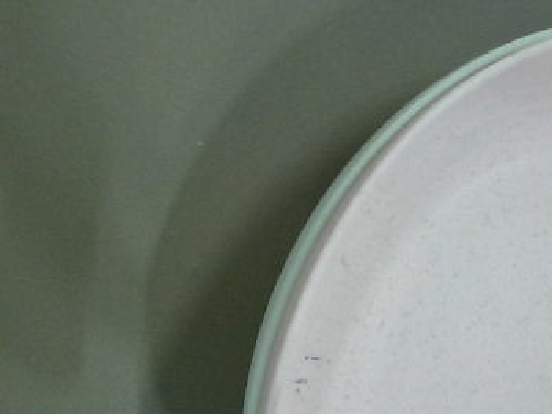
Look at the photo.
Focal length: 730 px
Input: how far away is point (543,151) from the camera in this shot
Use cm. Tell me briefly.
Output: It's 22 centimeters away.
Input: how far away is point (161,180) from the camera in this shot
Use cm. Tell me briefly.
Output: It's 19 centimeters away.
Input: how far away is point (535,117) from the camera in this shot
Use cm. Tell me briefly.
Output: It's 21 centimeters away.
Input: how far away is point (436,137) from the camera in this shot
Use cm. Tell me briefly.
Output: It's 19 centimeters away.
Input: how far away is point (313,68) from the camera in this shot
Use cm. Tell me briefly.
Output: It's 20 centimeters away.
